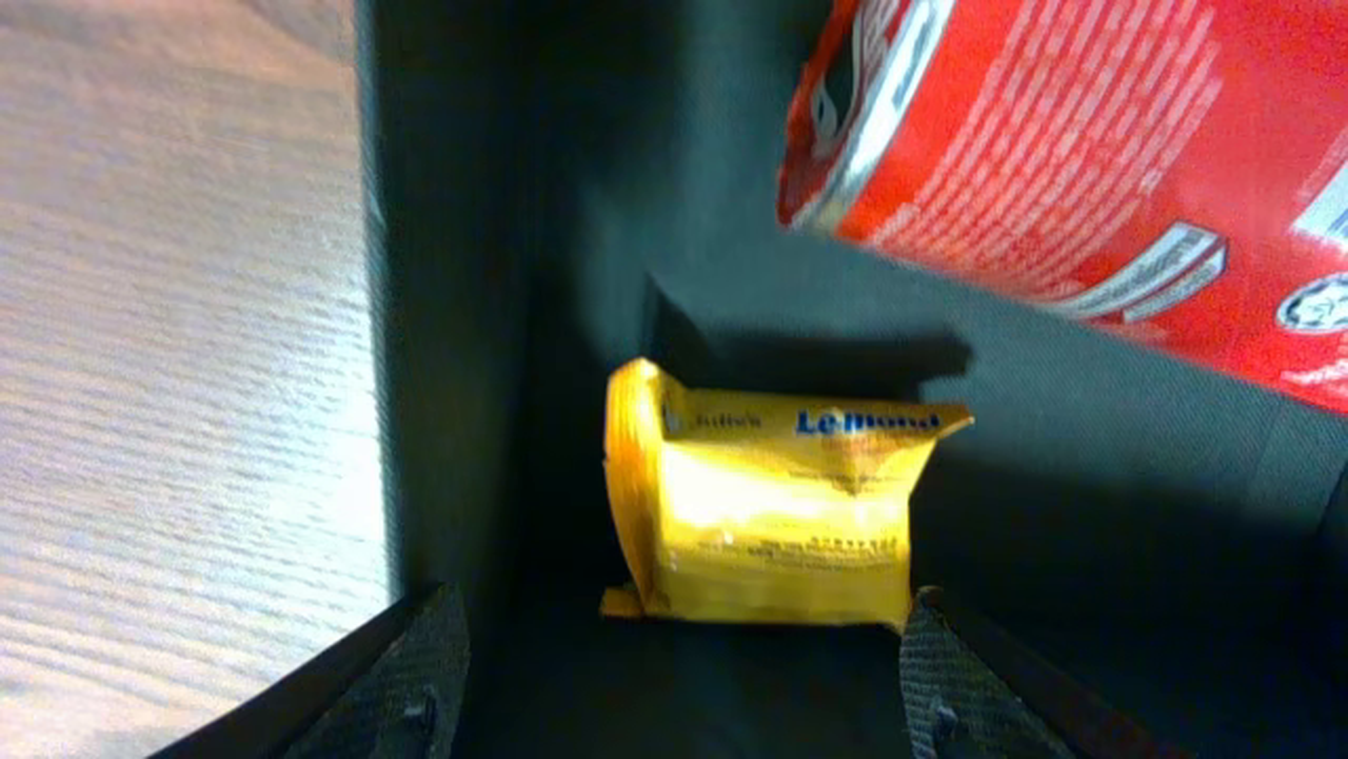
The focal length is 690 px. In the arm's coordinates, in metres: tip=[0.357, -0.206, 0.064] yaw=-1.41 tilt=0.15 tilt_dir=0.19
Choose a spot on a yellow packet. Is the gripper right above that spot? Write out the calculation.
Yellow packet: pixel (761, 481)
Where the gripper would land: (675, 479)
Error right in the image ≈ 0.017 m
Error up in the image ≈ -0.001 m
Image right, in the arm's axes = (cos(yaw), sin(yaw)) = (cos(-1.41), sin(-1.41)) = (0.160, -0.987)
Image up, in the arm's axes = (-sin(yaw), cos(yaw)) = (0.987, 0.160)
Move = error right × image right + error up × image up = 0.017 × (0.160, -0.987) + (-0.001) × (0.987, 0.160) = (0.002, -0.017) m
New position = tip + move = (0.357, -0.206) + (0.002, -0.017) = (0.359, -0.223) m
Length of the move = √(0.002² + (-0.017)²) = 0.017 m
Lined up (within 0.02 m)? 0.017 < 0.02, so yes
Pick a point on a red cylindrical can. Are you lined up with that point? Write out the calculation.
Red cylindrical can: pixel (1079, 150)
Where the gripper would land: (675, 479)
Error right in the image ≈ 0.047 m
Error up in the image ≈ 0.062 m
Image right, in the arm's axes = (cos(yaw), sin(yaw)) = (cos(-1.41), sin(-1.41)) = (0.160, -0.987)
Image up, in the arm's axes = (-sin(yaw), cos(yaw)) = (0.987, 0.160)
Move = error right × image right + error up × image up = 0.047 × (0.160, -0.987) + 0.062 × (0.987, 0.160) = (0.069, -0.036) m
New position = tip + move = (0.357, -0.206) + (0.069, -0.036) = (0.426, -0.242) m
Length of the move = √(0.069² + (-0.036)²) = 0.078 m
Lined up (within 0.02 m)? 0.078 ≥ 0.02, so no
